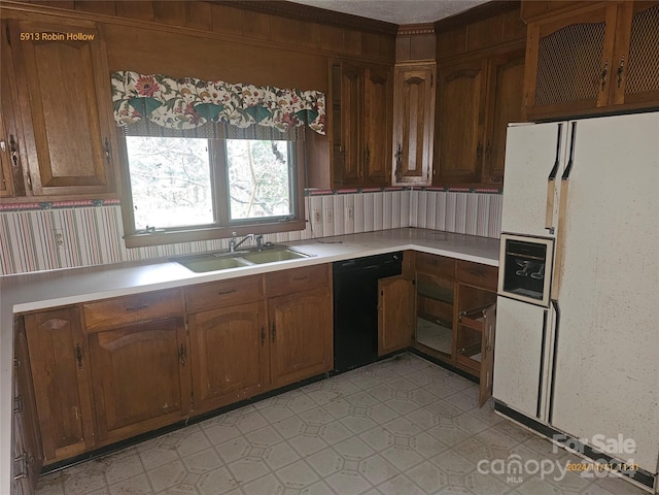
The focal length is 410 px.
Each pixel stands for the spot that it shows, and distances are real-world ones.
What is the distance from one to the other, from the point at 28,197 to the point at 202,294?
1.02m

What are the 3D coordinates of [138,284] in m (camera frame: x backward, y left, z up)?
(-2.13, 0.99, -0.19)

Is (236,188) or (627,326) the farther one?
(236,188)

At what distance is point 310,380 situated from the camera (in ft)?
9.50

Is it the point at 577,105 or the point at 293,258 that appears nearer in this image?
the point at 577,105

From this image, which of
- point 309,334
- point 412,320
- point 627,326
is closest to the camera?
point 627,326

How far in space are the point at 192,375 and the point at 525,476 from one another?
1.83 m

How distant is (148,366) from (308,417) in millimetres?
981

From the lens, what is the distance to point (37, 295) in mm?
1946

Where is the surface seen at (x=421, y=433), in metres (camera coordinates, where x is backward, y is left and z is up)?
(-2.35, -0.53, -1.06)

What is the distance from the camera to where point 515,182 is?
225cm

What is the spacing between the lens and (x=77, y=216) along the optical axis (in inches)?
95.9

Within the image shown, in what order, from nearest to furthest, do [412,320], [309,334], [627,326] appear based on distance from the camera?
[627,326] < [309,334] < [412,320]

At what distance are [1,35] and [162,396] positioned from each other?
200 cm

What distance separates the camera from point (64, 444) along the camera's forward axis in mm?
2064

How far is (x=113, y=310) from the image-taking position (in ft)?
6.84

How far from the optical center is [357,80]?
125 inches

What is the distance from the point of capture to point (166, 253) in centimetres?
274

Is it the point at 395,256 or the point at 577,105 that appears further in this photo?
the point at 395,256

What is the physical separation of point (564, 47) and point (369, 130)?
4.82 ft

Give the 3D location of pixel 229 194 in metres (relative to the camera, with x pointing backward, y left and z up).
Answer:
(-2.95, 0.72, 0.38)

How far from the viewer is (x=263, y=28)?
2.74m

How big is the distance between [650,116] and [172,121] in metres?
2.44
